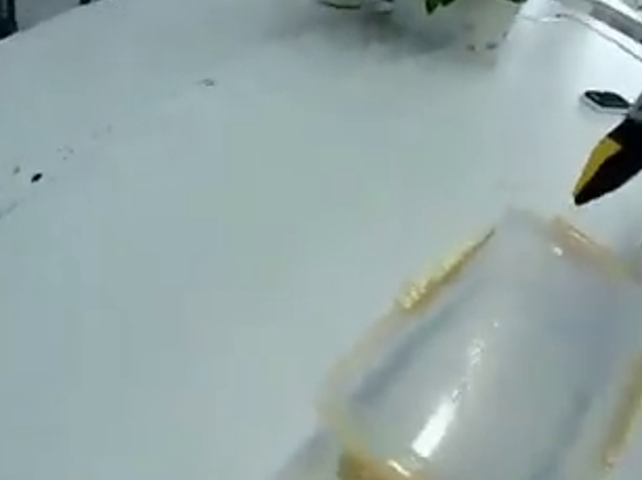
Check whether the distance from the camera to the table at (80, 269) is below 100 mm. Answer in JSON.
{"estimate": false}
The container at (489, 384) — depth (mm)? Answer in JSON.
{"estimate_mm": 234}
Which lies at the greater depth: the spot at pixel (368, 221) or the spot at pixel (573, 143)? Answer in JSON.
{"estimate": "spot at pixel (573, 143)"}
